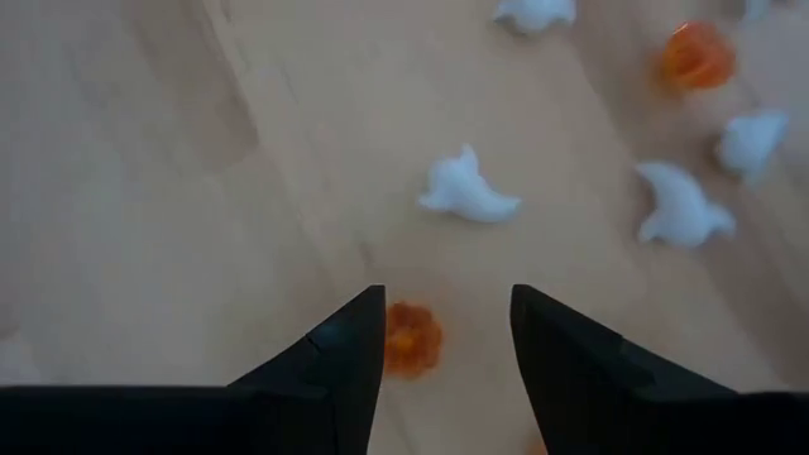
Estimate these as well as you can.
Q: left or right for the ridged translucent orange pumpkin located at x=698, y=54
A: Right
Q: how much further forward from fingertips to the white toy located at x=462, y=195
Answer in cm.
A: 3.7 centimeters
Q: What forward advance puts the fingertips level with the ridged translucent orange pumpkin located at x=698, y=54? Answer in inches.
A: 2.3 inches
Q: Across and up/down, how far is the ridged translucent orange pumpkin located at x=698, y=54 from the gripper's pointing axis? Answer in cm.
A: 9.0 centimeters to the right, 6.3 centimeters up
